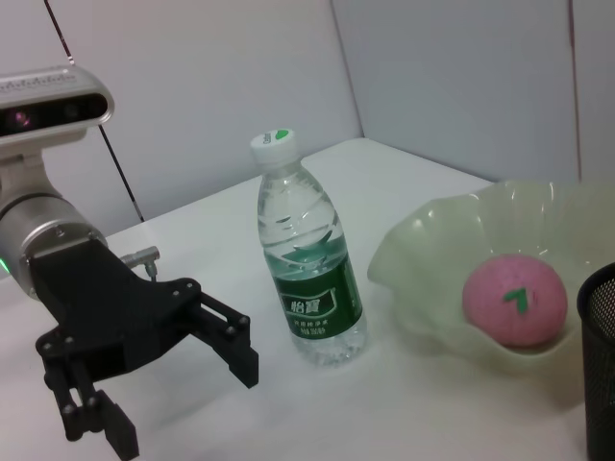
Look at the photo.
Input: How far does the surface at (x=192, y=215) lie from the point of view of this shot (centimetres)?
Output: 78.3
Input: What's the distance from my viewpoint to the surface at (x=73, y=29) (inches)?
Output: 28.8
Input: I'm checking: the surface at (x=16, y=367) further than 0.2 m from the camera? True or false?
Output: True
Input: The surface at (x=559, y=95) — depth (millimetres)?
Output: 520
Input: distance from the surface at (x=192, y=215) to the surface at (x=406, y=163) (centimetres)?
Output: 29.3
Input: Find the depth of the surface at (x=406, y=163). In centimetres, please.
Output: 76.1
